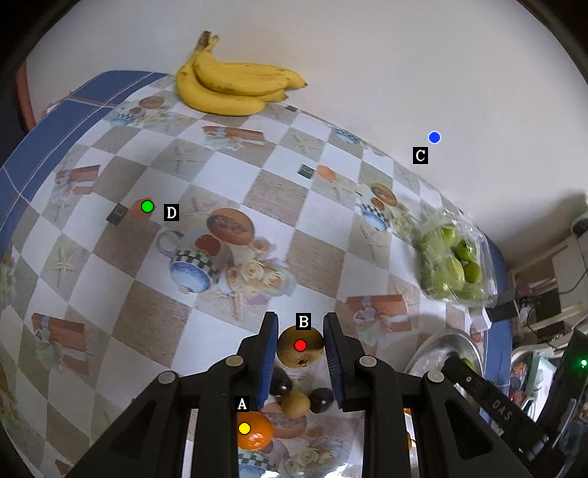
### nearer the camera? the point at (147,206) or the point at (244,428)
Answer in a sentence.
The point at (244,428) is closest.

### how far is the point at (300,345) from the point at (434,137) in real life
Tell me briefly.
About 43.7 centimeters.

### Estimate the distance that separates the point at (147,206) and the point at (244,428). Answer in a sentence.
I'd say 23.7 centimeters.

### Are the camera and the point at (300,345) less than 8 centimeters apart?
No.

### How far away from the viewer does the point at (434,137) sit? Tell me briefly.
32.8 centimeters, roughly.

